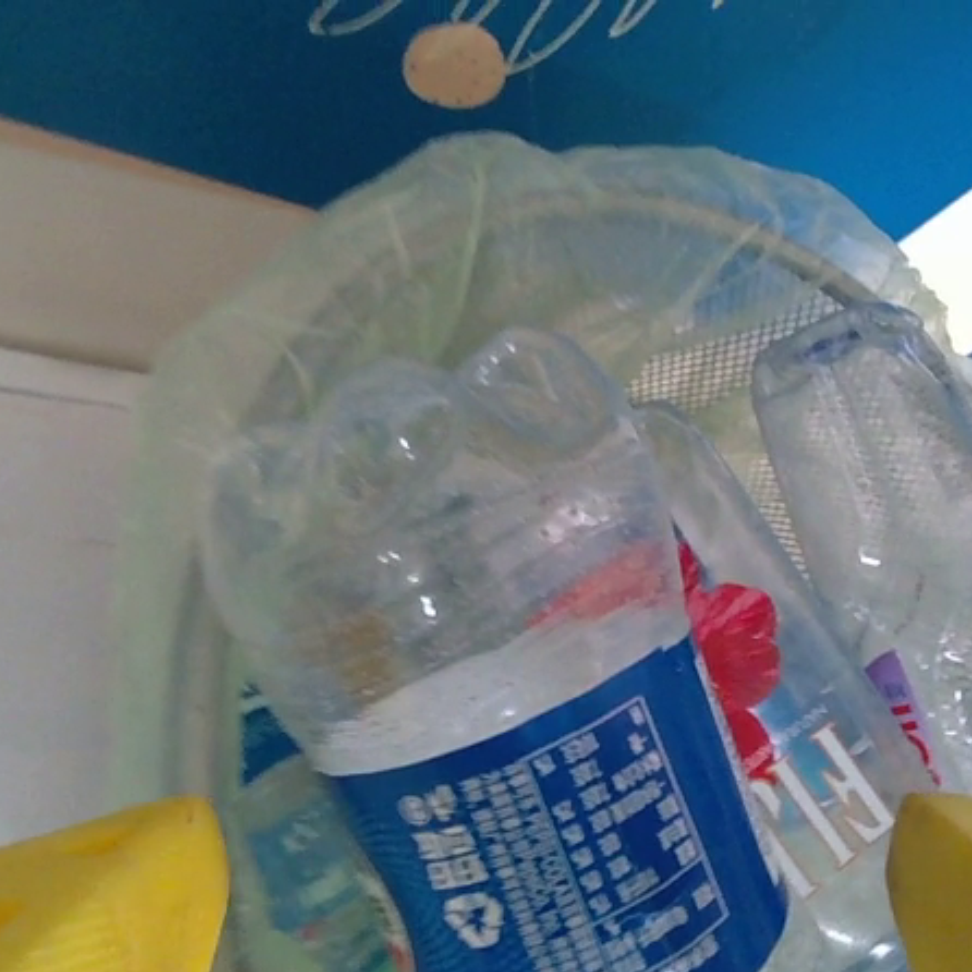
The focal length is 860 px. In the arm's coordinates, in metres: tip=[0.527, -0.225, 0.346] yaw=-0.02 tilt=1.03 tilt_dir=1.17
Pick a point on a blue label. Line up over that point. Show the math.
Blue label: at (572, 866)
Spot straight below the gripper: (460, 860)
Offset right in the picture ≈ 0.013 m
Offset up in the picture ≈ -0.001 m
Picture right, in the arm's axes = (cos(yaw), sin(yaw)) = (cos(-0.02), sin(-0.02)) = (1.000, -0.020)
Picture up, in the arm's axes = (-sin(yaw), cos(yaw)) = (0.020, 1.000)
Move = offset right × picture right + offset up × picture up = 0.013 × (1.000, -0.020) + (-0.001) × (0.020, 1.000) = (0.013, -0.001) m
Target = tip + move = (0.527, -0.225) + (0.013, -0.001) = (0.540, -0.226) m
Length of the move = √(0.013² + (-0.001)²) = 0.013 m
Already lined up (within 0.02 m)? 0.013 < 0.02, so yes
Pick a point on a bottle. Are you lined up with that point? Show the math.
Bottle: at (556, 713)
Spot straight below the gripper: (460, 860)
Offset right in the picture ≈ 0.009 m
Offset up in the picture ≈ 0.018 m
Picture right, in the arm's axes = (cos(yaw), sin(yaw)) = (cos(-0.02), sin(-0.02)) = (1.000, -0.020)
Picture up, in the arm's axes = (-sin(yaw), cos(yaw)) = (0.020, 1.000)
Move = offset right × picture right + offset up × picture up = 0.009 × (1.000, -0.020) + 0.018 × (0.020, 1.000) = (0.009, 0.018) m
Target = tip + move = (0.527, -0.225) + (0.009, 0.018) = (0.536, -0.207) m
Length of the move = √(0.009² + 0.018²) = 0.02012 m
Lined up (within 0.02 m)? 0.02012 ≥ 0.02, so no
